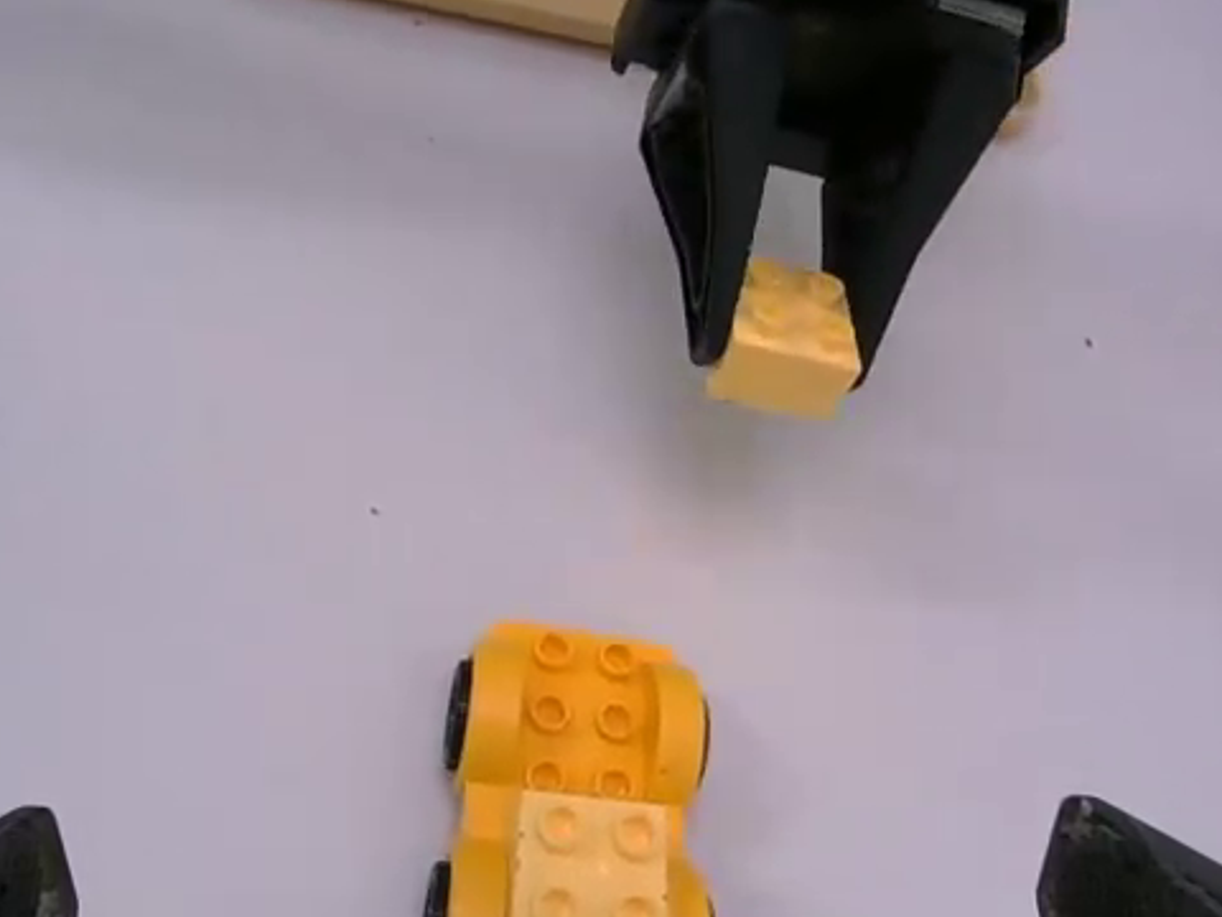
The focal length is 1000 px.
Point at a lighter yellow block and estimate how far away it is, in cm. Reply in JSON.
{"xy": [790, 360], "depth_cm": 23.2}
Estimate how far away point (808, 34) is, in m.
0.233
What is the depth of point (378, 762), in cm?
24.2
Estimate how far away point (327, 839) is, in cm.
23.0
